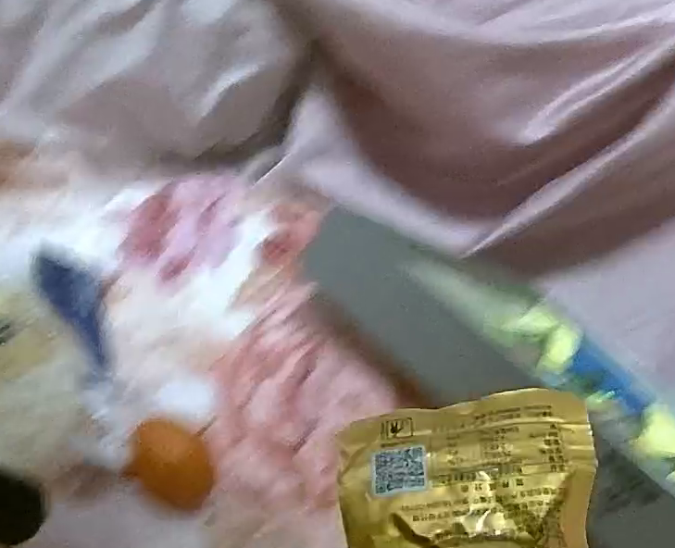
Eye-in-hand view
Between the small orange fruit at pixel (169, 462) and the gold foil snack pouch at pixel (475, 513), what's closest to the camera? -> The gold foil snack pouch.
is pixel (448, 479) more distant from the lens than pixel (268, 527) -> Nope.
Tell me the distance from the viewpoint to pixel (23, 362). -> 6.6 inches.
